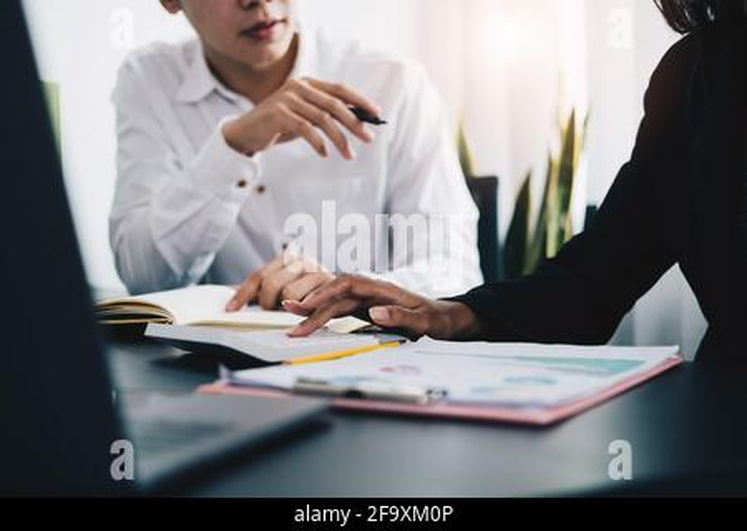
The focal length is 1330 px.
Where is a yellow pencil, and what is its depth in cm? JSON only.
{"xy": [341, 354], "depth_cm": 103.5}
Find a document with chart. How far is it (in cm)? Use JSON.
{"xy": [483, 372], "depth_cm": 92.3}
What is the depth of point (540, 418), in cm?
81.3
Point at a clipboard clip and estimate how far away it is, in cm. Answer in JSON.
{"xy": [369, 390], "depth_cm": 86.3}
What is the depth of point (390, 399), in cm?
85.5
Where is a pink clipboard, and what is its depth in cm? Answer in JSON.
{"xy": [463, 410], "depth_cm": 83.1}
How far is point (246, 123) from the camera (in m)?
1.692
